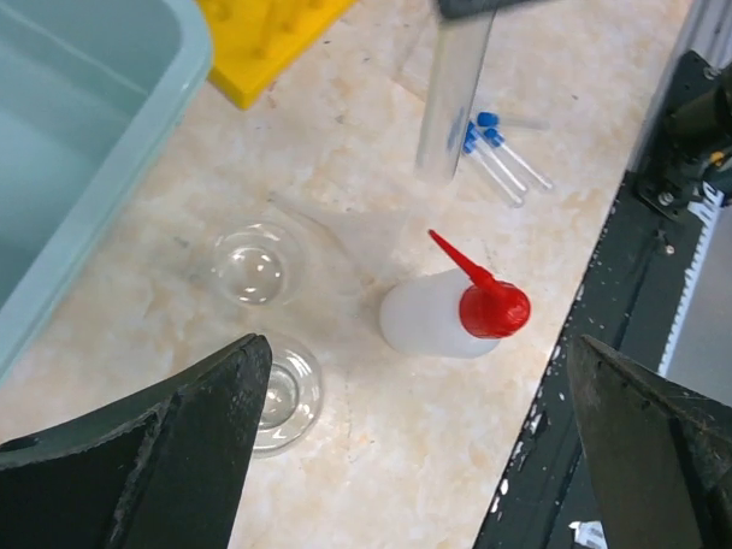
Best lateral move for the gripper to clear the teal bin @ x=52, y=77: right.
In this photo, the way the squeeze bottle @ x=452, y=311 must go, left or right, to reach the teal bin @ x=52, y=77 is left.
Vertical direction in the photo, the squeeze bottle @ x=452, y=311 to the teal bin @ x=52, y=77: up.
